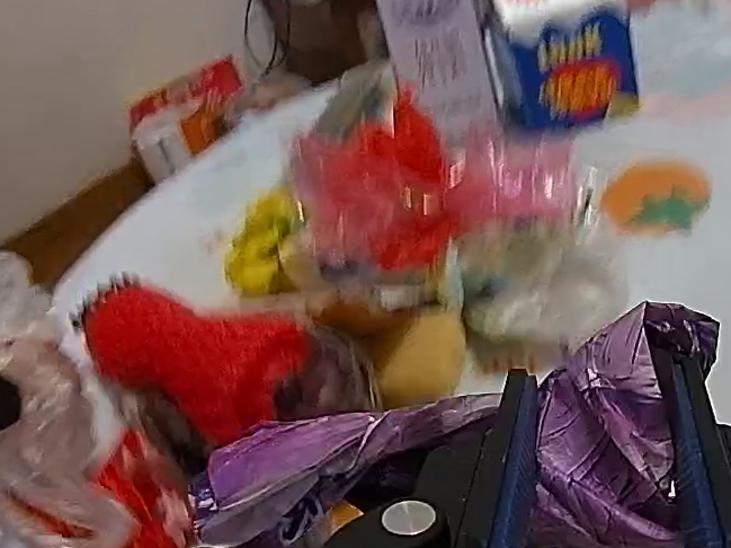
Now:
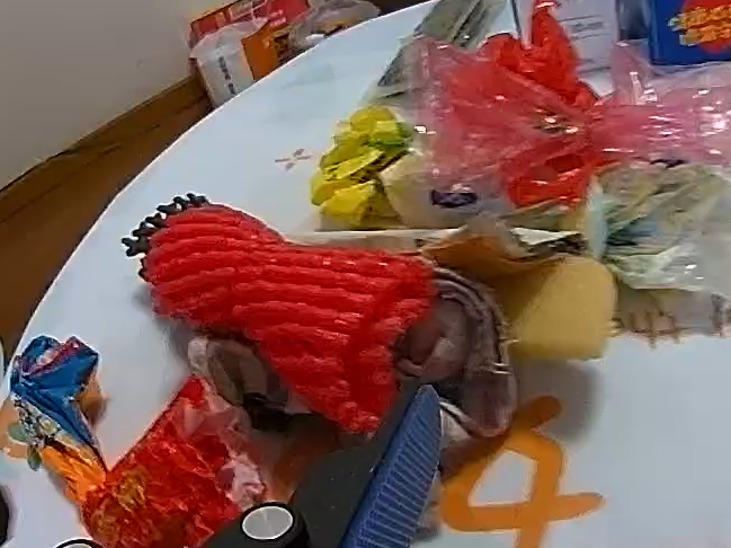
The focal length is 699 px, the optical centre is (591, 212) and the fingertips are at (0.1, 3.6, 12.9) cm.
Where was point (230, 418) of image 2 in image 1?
[160, 463]
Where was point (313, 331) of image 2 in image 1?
[212, 384]
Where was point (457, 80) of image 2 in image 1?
[328, 168]
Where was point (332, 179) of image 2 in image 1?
[242, 256]
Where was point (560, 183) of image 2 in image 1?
[421, 249]
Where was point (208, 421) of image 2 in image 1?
[143, 466]
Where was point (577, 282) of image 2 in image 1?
[430, 334]
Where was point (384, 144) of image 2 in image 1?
[285, 223]
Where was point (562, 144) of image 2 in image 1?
[419, 216]
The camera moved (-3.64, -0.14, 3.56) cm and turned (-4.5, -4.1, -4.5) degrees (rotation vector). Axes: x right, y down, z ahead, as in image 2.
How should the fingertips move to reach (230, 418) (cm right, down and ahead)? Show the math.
Same point in image 1: (160, 463)
Lens distortion: too large to triangulate
Depth by eye ≈ 18.0 cm
Right of the camera ≈ -10.7 cm
Down from the camera ≈ 6.1 cm
From the fingertips = (right, down, depth) - fingertips = (-10.7, 6.1, 18.0) - (0.1, 3.6, 12.9) = (-10.8, 2.5, 5.1) cm
Between the fingers? no
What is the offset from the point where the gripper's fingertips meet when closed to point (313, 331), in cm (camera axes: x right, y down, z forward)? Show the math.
Same point in image 1: (212, 384)
Lens distortion: too large to triangulate
Depth by eye ≈ 16.5 cm
Right of the camera ≈ -7.0 cm
Down from the camera ≈ 3.0 cm
From the fingertips = (right, down, depth) - fingertips = (-7.0, 3.0, 16.5) - (0.1, 3.6, 12.9) = (-7.1, -0.6, 3.6) cm
Between the fingers? no
